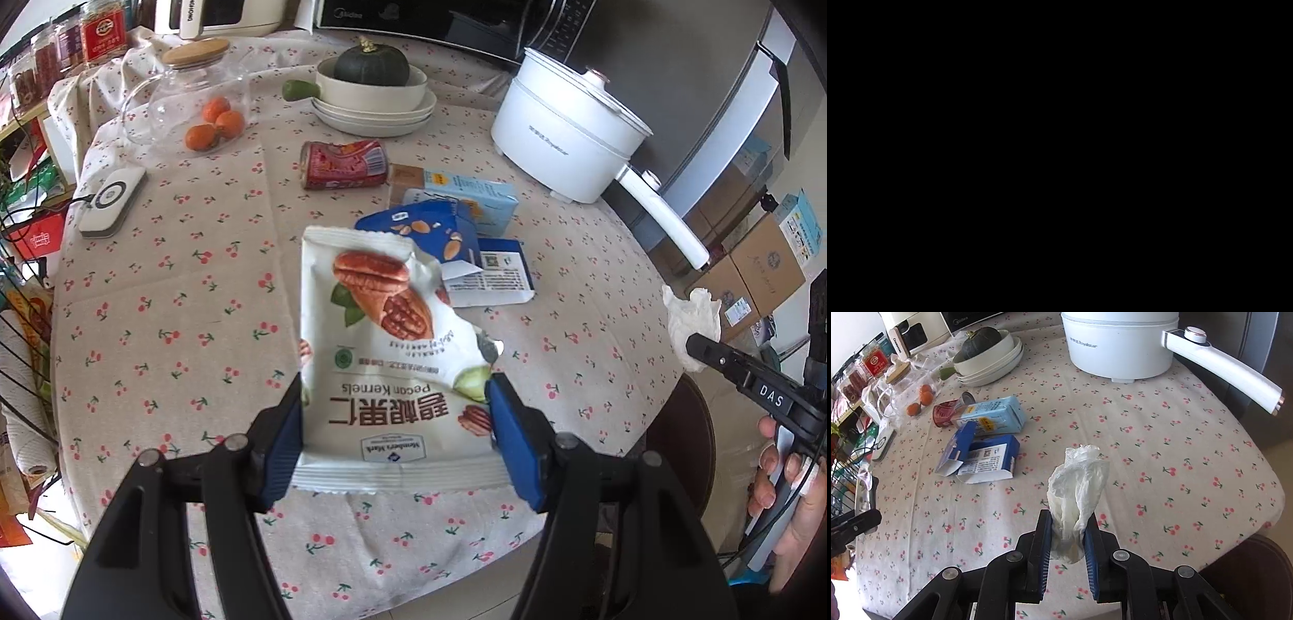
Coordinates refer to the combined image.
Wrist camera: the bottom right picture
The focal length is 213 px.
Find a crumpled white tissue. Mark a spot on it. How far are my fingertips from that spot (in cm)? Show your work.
Where the fingertips would meet: at (1069, 521), depth: about 12.9 cm
Crumpled white tissue: at (1078, 481), depth: about 10.7 cm
Forward = object depth - fingertip depth = 10.7 - 12.9 = -2.2 cm
Right of the fingertips: about 0.4 cm
Down from the fingertips: about -2.7 cm
Distance = sqrt(forward^2 + right^2 + down^2) = sqrt((-2.2)^2 + 0.4^2 + (-2.7)^2) = 3.5 cm
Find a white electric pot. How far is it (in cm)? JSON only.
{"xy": [1118, 333], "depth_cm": 27.4}
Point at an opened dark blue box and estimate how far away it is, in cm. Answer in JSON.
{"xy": [978, 456], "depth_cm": 27.9}
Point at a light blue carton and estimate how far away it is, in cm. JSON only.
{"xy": [993, 417], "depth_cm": 28.7}
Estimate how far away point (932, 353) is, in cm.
46.7
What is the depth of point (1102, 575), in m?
0.069
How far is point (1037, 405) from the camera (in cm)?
35.1
